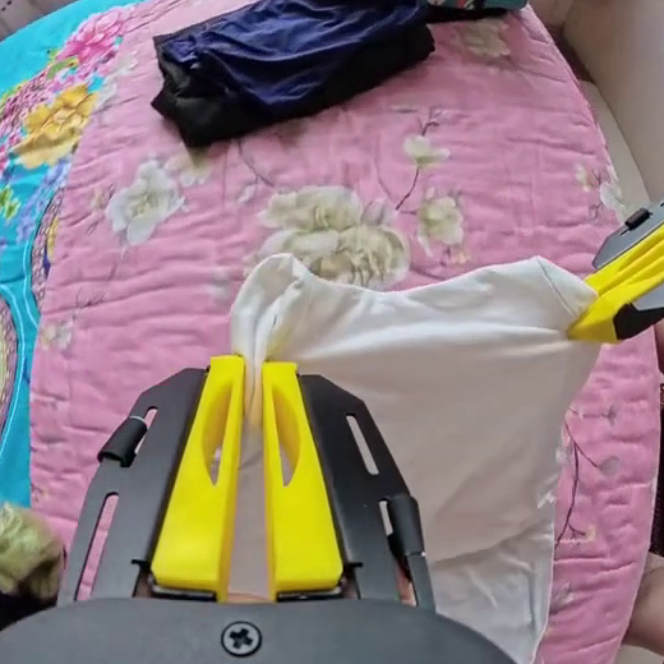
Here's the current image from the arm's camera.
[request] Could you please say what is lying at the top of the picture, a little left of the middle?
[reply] It is a folded pile of dark navy and black cloth.
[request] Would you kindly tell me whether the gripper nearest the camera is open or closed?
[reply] It is nearly closed, with its fingers pinching some cloth between them.
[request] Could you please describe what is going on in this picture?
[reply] Two grippers with yellow fingers are holding up a piece of white fabric by its corners. Beneath it is a pink quilted cover with a floral pattern, and some dark folded cloth lies farther back. A bright turquoise fabric with colourful flowers shows along the left side.
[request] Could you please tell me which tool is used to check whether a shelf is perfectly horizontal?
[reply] A spirit level
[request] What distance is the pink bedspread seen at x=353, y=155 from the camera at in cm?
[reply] The depth of the pink bedspread seen at x=353, y=155 is 35.9 cm.
